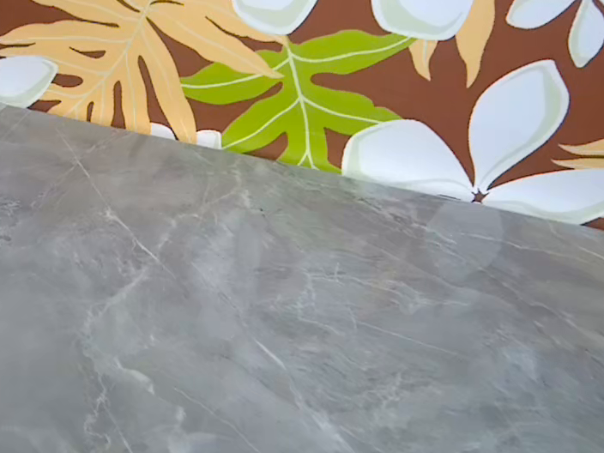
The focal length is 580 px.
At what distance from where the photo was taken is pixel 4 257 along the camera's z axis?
32.3 centimetres

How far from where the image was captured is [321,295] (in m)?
0.38

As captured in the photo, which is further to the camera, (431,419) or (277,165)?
(277,165)

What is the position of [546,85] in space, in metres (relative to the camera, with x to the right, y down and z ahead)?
(0.179, -0.105, 0.519)

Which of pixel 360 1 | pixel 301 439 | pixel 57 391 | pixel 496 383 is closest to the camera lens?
pixel 57 391

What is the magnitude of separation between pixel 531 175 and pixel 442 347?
241 mm

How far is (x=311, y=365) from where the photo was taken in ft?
1.07

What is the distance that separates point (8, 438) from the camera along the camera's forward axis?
23.5 centimetres

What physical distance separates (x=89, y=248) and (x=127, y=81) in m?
0.22

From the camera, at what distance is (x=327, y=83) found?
51.7cm

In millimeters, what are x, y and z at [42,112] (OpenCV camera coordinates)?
(-233, -97, 480)

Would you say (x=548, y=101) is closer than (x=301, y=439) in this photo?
No

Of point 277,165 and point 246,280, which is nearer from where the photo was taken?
point 246,280

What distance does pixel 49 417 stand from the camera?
25.0 centimetres

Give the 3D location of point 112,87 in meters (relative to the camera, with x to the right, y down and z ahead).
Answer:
(-0.178, -0.123, 0.516)

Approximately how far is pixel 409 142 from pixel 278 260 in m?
0.20

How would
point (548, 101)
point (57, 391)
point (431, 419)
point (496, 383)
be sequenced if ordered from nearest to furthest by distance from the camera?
point (57, 391), point (431, 419), point (496, 383), point (548, 101)

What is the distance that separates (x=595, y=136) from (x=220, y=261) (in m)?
0.33

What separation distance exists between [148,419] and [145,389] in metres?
0.02

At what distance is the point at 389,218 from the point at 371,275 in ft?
0.26

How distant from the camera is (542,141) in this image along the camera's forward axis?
21.35 inches

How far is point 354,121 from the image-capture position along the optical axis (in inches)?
21.00

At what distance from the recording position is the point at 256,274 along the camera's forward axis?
375 millimetres
